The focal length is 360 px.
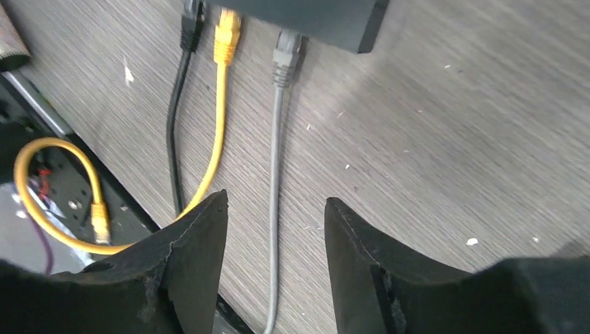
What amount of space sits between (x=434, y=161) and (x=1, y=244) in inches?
23.42

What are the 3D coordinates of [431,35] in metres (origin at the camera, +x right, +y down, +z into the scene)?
(0.069, -0.067, 0.182)

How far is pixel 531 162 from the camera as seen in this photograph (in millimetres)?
178

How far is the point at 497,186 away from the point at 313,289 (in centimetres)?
14.0

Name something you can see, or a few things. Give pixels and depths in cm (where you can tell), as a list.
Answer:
- thin grey cable (277, 170)
- yellow plug (227, 30): 21.7 cm
- grey plug (288, 53): 20.2 cm
- black plug (192, 23): 22.7 cm

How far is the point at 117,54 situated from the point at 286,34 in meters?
0.17

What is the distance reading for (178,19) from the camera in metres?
0.25

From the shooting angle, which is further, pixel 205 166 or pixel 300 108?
pixel 205 166

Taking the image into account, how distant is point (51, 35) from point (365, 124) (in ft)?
1.01

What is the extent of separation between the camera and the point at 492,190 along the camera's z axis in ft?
0.62

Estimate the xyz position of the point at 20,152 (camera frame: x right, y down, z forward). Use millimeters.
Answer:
(-269, -14, 334)

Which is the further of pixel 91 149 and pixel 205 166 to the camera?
pixel 91 149

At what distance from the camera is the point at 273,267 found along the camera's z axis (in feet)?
0.88

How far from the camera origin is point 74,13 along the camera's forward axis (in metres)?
0.30

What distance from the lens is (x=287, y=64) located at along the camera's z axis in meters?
0.20

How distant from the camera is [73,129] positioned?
34.7cm

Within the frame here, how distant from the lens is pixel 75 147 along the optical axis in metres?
0.33

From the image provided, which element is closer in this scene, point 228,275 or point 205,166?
point 205,166
